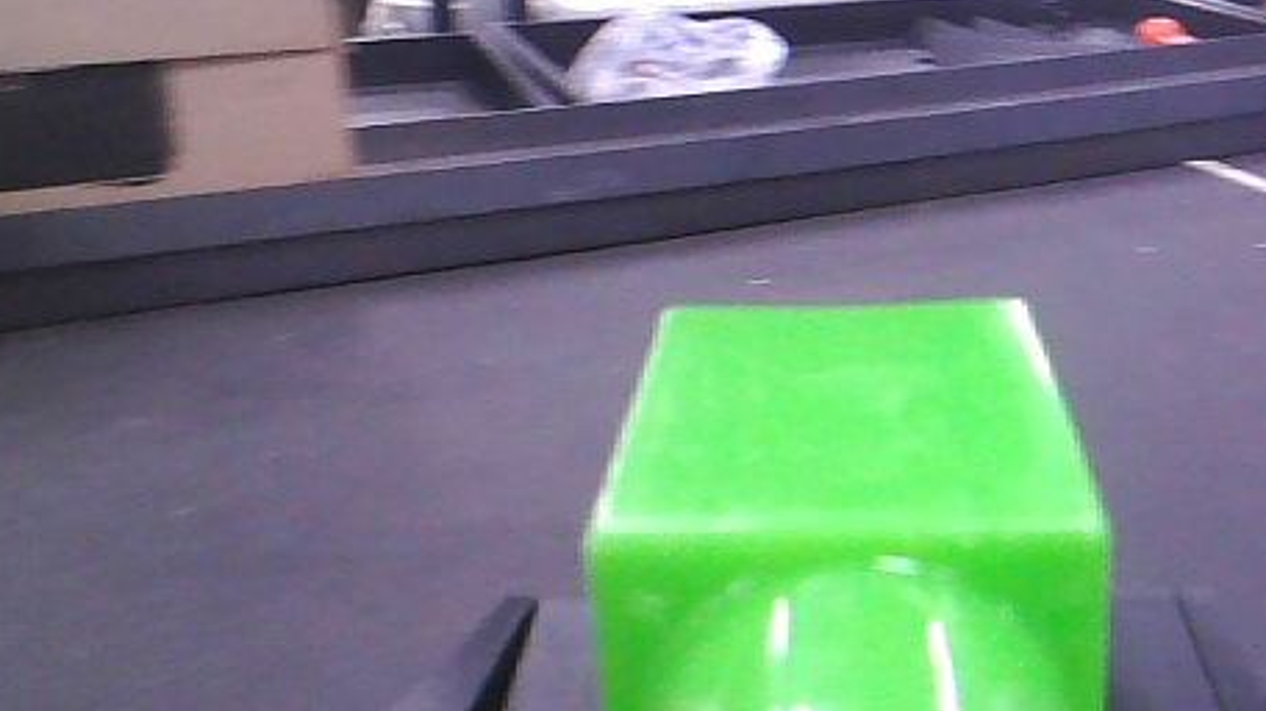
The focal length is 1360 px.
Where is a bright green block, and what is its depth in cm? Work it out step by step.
Pixel: (848, 542)
Endpoints: (602, 667), (1102, 661)
Span in pixels = sqrt((1102 - 602)^2 + (667 - 661)^2) = 500 px
Physical span ≈ 3.4 cm
Depth = focal length * physical span / span in pixels = 1360 * 3.4 / 500 = 9.2 cm
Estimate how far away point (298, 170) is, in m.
1.02
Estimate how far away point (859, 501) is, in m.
0.10
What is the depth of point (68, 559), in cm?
67.9
